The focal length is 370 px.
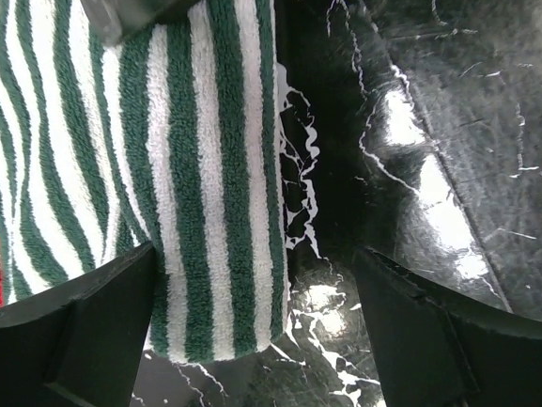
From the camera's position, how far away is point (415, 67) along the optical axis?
5.72 inches

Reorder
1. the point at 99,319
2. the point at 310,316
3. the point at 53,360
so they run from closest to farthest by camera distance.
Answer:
the point at 53,360, the point at 99,319, the point at 310,316

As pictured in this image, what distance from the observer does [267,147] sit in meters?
0.137

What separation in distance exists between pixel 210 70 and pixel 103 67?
0.141ft

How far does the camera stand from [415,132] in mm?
150

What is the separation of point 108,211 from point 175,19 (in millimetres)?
85

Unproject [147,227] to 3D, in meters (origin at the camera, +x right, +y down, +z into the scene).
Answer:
(-0.048, 0.009, 0.141)

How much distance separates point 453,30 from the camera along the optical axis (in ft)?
0.459

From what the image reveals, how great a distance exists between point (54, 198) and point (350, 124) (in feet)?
0.437

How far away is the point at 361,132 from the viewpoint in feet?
0.507

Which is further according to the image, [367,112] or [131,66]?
[367,112]

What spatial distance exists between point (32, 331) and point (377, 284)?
10.1cm

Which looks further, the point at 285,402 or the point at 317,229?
the point at 285,402

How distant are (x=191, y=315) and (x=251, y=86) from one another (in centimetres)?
9.0

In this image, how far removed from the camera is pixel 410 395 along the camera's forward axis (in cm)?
9.8

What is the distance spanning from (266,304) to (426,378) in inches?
2.81

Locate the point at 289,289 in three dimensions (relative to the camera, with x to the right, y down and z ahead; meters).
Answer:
(0.009, 0.041, 0.177)

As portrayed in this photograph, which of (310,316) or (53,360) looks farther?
(310,316)

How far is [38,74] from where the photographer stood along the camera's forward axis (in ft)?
0.494

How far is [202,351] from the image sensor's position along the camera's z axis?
5.65 inches

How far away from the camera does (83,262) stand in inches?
6.53

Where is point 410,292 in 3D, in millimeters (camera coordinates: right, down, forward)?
(38, 24, 99)

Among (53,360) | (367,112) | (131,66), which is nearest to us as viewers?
(53,360)
